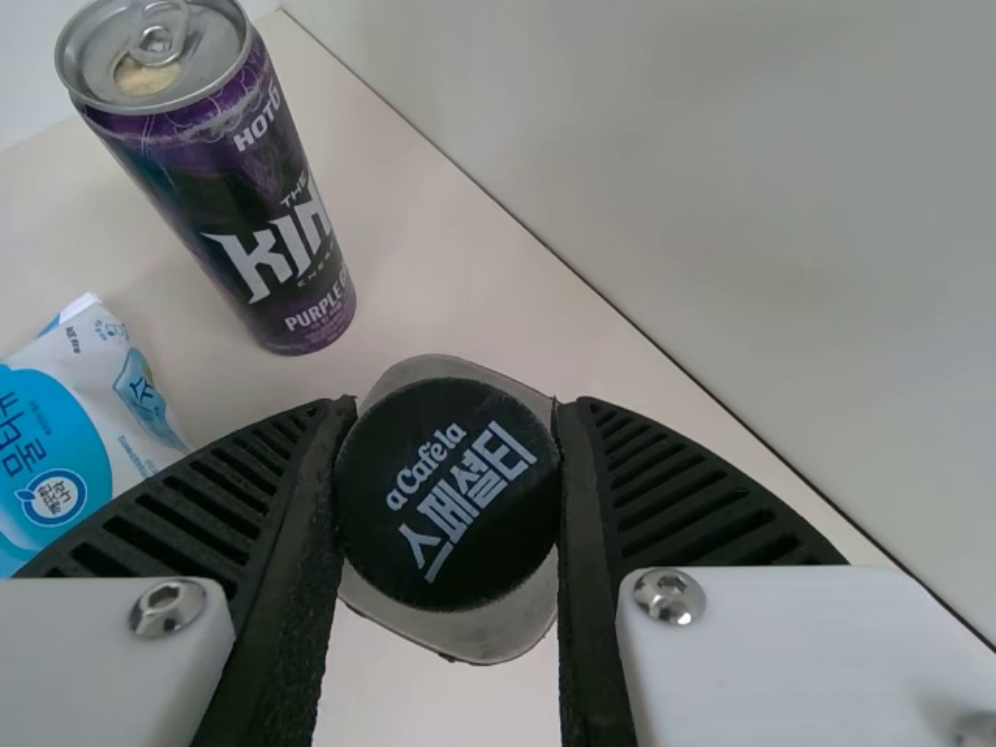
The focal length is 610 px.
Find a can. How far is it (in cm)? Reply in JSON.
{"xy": [171, 78], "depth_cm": 17.0}
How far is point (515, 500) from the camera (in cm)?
9.4
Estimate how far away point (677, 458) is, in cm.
9.4
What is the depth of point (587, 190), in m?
0.274
